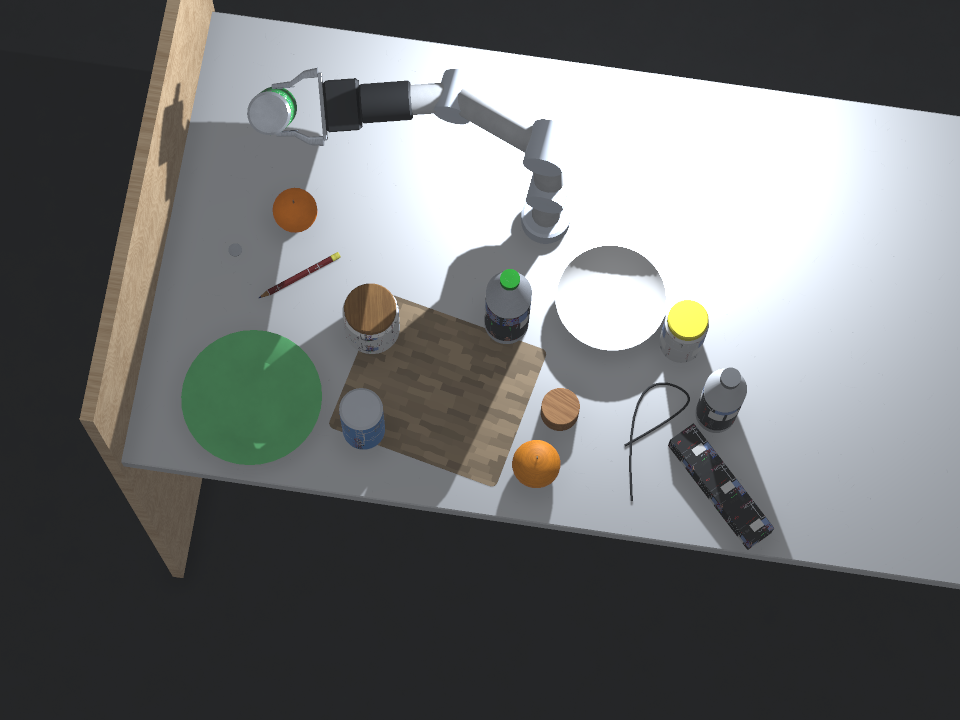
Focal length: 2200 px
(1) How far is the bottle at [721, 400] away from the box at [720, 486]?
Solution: 15 cm
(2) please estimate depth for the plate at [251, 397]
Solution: 344 cm
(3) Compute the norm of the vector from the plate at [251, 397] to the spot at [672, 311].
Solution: 67 cm
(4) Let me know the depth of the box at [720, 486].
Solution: 337 cm
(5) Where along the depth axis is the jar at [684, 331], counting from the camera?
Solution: 335 cm
